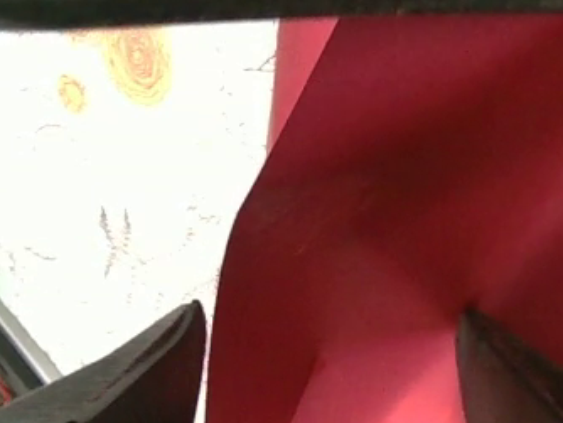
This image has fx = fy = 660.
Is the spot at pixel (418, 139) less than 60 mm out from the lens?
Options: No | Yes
No
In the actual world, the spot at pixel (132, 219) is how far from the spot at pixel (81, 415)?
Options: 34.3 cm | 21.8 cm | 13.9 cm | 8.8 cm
21.8 cm
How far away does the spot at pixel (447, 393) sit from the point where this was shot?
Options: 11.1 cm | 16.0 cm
16.0 cm
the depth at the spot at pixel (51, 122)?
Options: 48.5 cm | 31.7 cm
31.7 cm
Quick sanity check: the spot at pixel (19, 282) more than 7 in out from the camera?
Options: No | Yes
Yes
